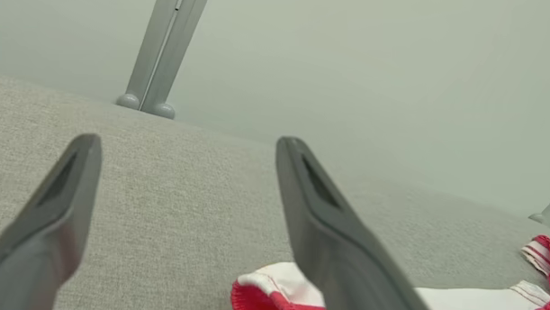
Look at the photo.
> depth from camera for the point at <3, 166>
Around 26.0 cm.
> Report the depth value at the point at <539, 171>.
Close to 110.8 cm.
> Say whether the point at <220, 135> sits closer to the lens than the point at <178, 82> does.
Yes
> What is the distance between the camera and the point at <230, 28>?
71.0 cm or so.
